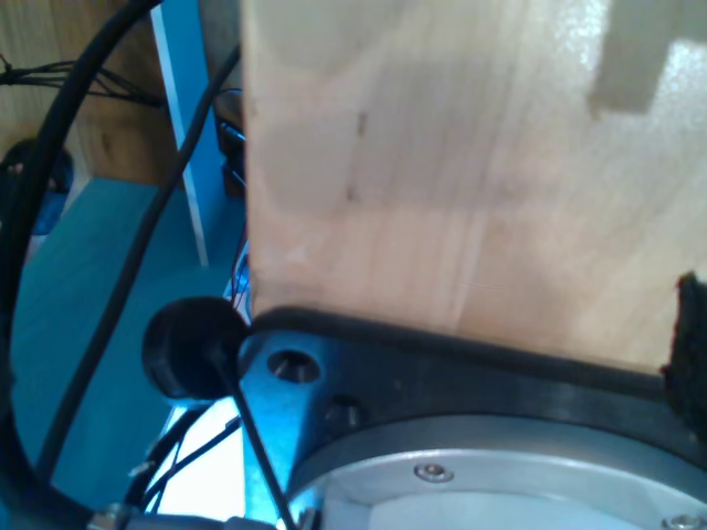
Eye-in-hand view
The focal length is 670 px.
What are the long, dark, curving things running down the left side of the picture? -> Black cables
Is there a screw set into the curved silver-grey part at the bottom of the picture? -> Yes, there is a screw set into the curved silver-grey part.
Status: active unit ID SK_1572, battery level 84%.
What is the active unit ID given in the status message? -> The active unit ID is SK_1572.
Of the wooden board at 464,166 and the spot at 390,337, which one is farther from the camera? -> the spot at 390,337
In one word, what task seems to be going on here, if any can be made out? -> Unclear
